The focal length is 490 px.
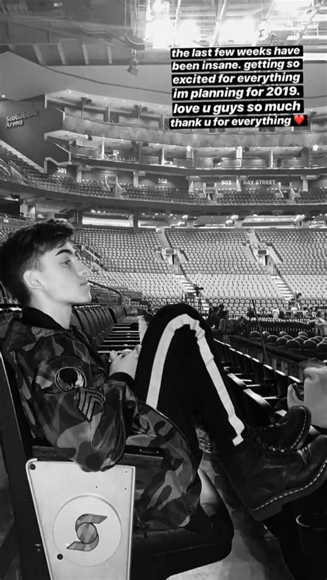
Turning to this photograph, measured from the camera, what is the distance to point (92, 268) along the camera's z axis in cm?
1920

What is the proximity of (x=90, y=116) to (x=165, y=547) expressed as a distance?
1104 inches

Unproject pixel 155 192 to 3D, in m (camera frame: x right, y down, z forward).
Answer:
(-0.42, -5.20, 26.42)

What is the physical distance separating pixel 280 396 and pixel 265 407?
0.33 metres

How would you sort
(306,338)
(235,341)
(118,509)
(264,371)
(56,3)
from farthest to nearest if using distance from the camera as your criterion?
1. (56,3)
2. (235,341)
3. (306,338)
4. (264,371)
5. (118,509)

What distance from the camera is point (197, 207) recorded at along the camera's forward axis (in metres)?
26.6

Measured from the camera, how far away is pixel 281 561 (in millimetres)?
1259

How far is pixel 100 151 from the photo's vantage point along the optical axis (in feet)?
87.5

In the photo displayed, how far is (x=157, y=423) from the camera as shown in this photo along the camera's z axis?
0.88 m

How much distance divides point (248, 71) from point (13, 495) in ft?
21.1

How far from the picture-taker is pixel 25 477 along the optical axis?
31.2 inches

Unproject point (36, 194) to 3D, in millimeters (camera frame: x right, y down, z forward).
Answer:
(-5721, -4333, 22328)

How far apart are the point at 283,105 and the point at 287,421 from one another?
5.89 m

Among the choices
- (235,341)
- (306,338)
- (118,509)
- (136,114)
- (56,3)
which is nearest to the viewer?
(118,509)

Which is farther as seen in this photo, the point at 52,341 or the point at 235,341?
the point at 235,341

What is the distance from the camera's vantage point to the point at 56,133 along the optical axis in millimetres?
24719

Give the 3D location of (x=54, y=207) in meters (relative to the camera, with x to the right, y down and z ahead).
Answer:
(-5.65, -4.27, 25.70)

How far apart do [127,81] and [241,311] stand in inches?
513

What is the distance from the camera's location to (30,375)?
0.83 meters

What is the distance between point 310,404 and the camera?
133 cm

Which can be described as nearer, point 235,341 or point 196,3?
point 235,341

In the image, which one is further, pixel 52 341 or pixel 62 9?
pixel 62 9

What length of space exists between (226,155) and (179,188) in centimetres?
351
